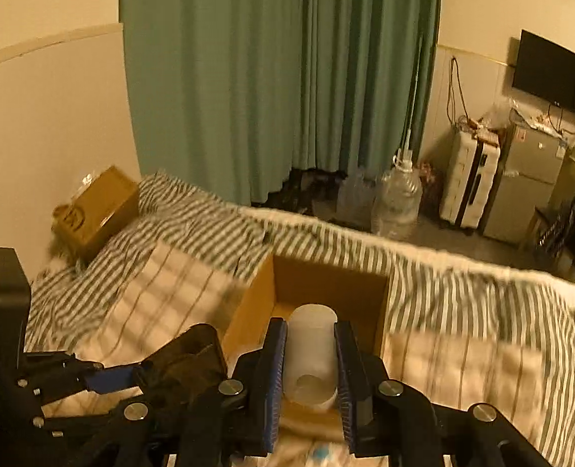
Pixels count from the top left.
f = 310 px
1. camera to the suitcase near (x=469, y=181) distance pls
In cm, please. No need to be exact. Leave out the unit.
167
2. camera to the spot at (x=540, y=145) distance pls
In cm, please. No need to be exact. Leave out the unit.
137
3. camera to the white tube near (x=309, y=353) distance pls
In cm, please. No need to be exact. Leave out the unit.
10
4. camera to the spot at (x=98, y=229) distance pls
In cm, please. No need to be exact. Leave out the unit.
60
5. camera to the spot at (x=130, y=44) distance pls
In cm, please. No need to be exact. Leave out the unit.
78
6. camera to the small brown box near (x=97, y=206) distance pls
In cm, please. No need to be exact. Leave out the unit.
62
